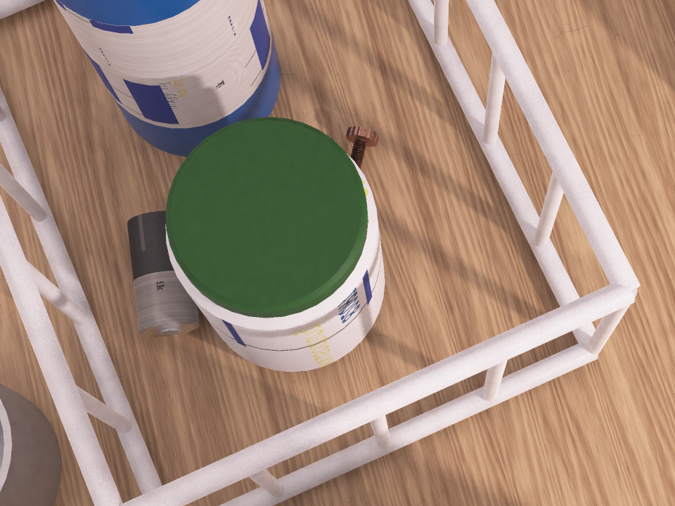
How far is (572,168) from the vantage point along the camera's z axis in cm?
51.5

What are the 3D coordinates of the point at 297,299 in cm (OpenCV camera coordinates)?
(-1.4, 1.7, 51.4)

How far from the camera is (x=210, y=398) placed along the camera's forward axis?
62.8 cm

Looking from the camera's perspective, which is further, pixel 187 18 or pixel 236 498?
pixel 236 498

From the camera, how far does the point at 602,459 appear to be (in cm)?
61.1

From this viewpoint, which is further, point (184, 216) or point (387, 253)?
point (387, 253)

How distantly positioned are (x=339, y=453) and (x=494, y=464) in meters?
0.07

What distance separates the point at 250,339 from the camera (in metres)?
0.56

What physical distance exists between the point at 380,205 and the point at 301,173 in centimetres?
12.4

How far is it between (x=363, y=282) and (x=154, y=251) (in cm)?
11.7

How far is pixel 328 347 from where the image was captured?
59.0cm

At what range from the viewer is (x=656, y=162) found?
0.64 metres

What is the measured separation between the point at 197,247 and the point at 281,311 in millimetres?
38

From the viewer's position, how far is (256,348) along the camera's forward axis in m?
0.58

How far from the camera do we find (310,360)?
60.3cm

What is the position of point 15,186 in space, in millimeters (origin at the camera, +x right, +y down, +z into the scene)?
(-132, -27, 595)

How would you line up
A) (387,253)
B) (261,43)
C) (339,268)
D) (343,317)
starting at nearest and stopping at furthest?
(339,268), (343,317), (261,43), (387,253)

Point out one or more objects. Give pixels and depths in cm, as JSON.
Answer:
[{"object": "battery", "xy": [157, 280], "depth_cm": 61.6}, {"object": "bolt", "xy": [361, 142], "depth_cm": 64.3}]
